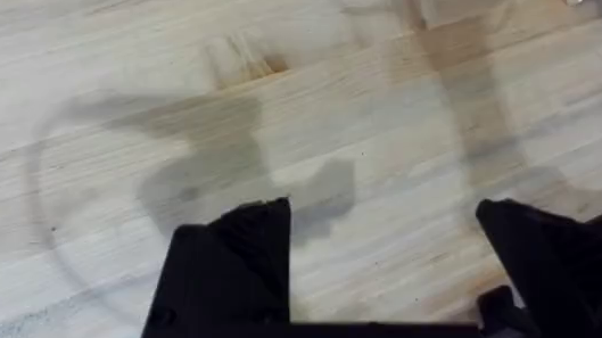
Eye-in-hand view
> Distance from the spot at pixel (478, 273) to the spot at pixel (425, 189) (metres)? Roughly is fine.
0.13 m
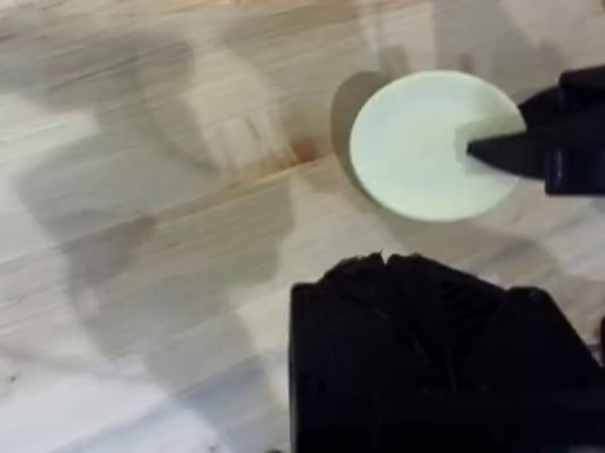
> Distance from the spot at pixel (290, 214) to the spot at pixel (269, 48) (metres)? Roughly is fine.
0.12 m
